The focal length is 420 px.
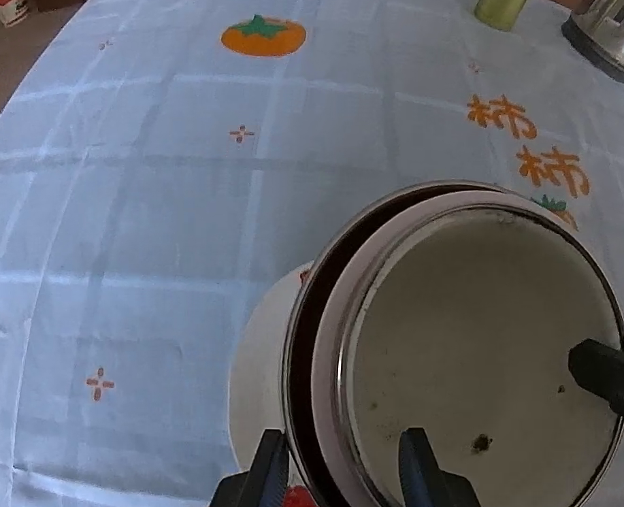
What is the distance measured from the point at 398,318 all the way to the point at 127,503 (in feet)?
0.650

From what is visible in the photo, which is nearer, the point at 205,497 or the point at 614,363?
the point at 614,363

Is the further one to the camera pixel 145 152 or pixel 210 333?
pixel 145 152

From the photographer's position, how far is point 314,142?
340mm

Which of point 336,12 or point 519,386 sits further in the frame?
point 336,12

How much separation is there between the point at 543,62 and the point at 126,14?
545mm

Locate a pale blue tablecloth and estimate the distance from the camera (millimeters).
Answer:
[173, 190], 308 millimeters

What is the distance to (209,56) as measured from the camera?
39.3 cm

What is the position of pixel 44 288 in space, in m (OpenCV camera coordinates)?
(-0.198, 0.017, 0.263)

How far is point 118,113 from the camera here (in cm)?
34.8

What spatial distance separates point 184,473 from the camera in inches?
8.41

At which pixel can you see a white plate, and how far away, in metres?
(261, 380), 0.206 metres

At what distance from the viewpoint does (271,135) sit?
1.117 feet

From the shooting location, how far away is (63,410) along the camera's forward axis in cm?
22.4

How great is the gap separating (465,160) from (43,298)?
358 mm

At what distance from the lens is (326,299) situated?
11.3cm

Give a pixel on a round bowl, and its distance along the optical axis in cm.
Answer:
[471,354], 15.1 cm

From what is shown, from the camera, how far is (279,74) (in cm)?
38.2

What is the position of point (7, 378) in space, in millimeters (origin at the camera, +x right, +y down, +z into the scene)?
(-219, 76, 230)

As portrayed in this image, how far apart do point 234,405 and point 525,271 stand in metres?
0.148
